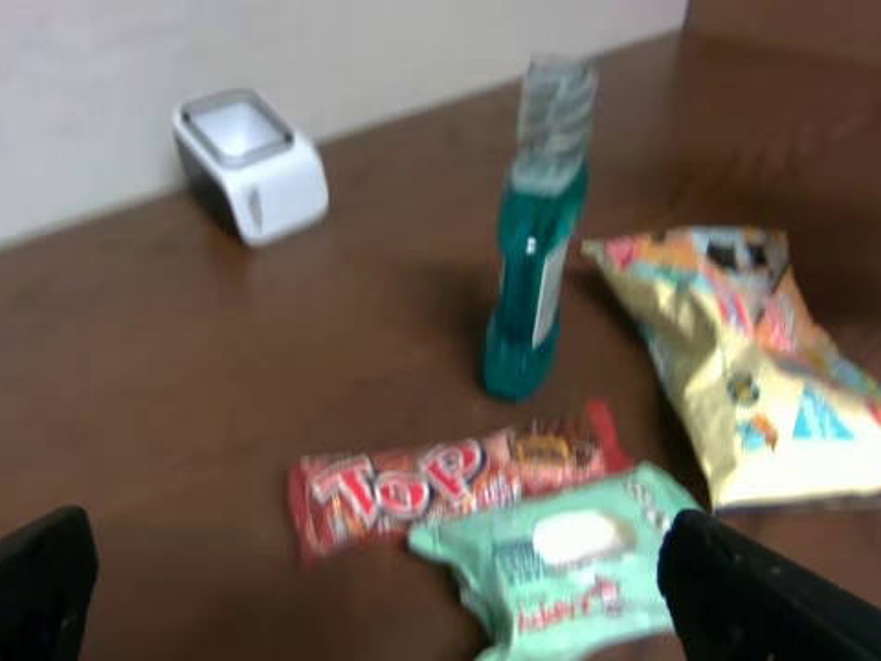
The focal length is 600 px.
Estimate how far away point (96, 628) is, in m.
0.260
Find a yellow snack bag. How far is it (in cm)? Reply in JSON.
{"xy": [802, 432], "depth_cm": 26.2}
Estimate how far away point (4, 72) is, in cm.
46.6
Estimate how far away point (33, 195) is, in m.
0.520
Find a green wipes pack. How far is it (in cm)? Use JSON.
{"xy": [555, 559], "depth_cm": 23.5}
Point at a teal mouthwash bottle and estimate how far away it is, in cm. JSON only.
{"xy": [546, 186], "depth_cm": 27.0}
